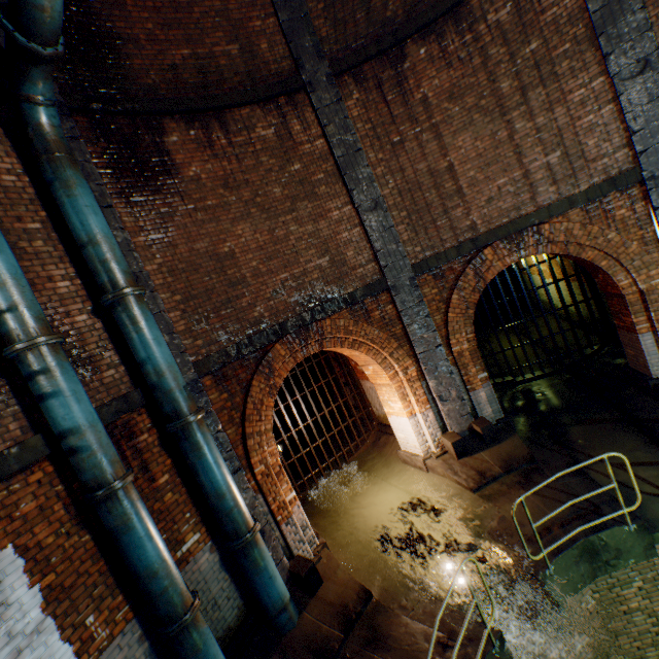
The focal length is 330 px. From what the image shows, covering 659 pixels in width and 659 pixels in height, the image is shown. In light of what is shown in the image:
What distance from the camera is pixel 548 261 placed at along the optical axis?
33.1 ft

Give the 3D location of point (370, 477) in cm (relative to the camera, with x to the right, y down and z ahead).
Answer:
(118, 428, 955)

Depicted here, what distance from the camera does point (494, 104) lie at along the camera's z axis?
7.32m

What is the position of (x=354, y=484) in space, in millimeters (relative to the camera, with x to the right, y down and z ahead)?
(729, 4479, 9523)

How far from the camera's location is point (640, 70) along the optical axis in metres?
6.05

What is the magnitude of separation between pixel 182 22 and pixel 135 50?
49.4 inches

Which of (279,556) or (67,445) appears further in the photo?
(279,556)

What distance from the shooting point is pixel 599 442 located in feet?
23.5

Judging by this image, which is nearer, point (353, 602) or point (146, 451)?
point (146, 451)

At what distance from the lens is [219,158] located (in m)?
7.03

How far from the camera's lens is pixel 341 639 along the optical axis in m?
5.12

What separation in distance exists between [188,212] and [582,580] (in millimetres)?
9287

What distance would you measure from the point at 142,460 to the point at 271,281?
409cm

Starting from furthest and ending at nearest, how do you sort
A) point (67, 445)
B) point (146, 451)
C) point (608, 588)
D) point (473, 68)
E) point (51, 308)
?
1. point (473, 68)
2. point (608, 588)
3. point (146, 451)
4. point (51, 308)
5. point (67, 445)

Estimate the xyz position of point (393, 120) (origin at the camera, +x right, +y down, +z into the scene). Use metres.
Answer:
(1.52, -4.93, 7.79)

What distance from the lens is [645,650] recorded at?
566 cm

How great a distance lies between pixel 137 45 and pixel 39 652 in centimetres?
944

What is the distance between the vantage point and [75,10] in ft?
19.0

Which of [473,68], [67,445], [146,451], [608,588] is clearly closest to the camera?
[67,445]

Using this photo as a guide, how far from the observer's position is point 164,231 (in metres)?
6.19

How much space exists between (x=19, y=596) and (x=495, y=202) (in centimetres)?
1020

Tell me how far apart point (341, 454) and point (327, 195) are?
8296mm

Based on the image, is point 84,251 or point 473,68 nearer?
point 84,251
